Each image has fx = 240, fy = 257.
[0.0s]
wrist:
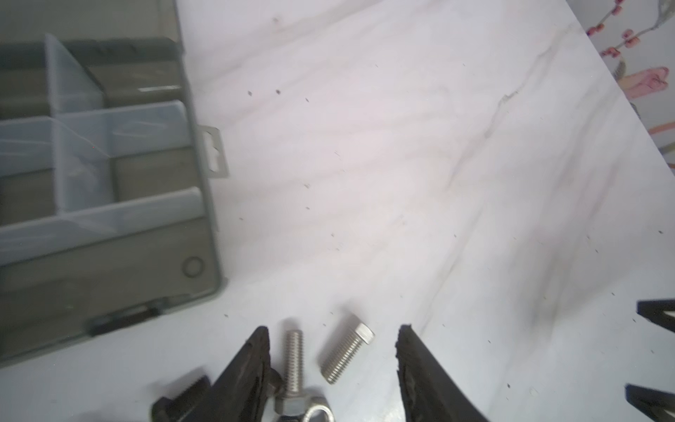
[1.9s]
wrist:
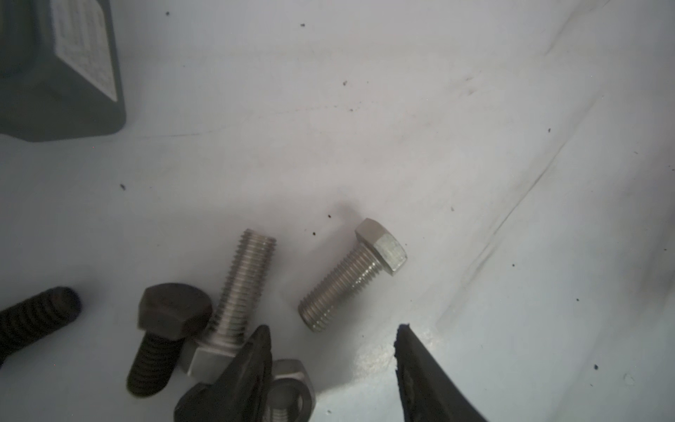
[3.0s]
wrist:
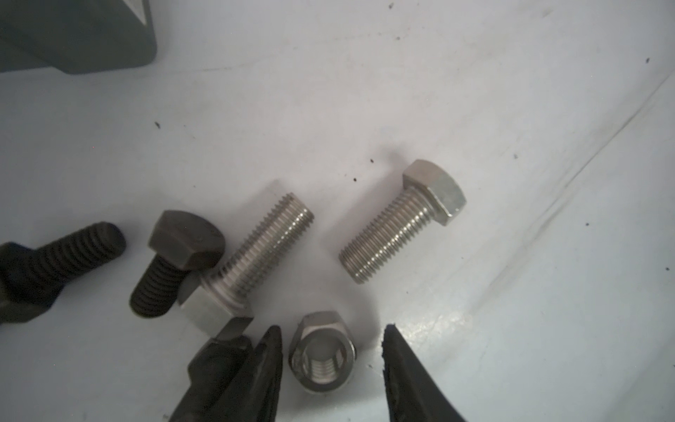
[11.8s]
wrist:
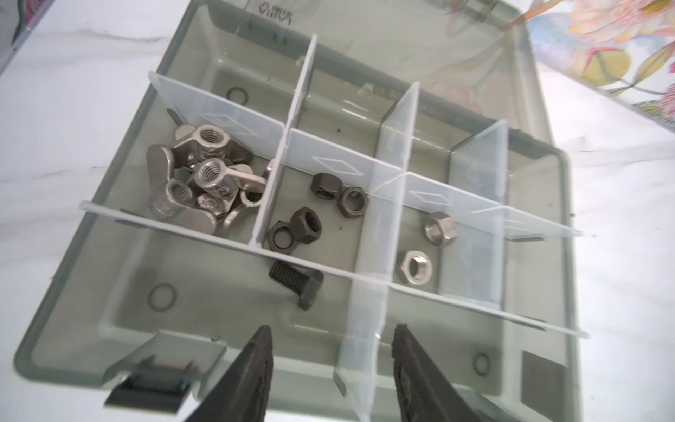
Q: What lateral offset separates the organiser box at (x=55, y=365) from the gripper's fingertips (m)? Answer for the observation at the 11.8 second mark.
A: 0.116 meters left.
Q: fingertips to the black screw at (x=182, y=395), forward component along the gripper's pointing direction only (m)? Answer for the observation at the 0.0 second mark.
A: 0.031 meters.
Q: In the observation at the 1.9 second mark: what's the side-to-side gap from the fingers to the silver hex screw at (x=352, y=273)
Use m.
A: 0.009 meters right.
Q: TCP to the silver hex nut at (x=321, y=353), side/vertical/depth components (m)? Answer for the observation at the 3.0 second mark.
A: 0.004 meters left, 0.004 meters down, 0.001 meters back.
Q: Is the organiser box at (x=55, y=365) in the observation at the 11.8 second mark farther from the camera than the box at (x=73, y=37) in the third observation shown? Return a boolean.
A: True
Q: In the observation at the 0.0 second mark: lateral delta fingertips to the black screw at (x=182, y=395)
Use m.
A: 0.103 meters left.
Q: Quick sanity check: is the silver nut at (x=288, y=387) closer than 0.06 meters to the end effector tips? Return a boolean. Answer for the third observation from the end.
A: True
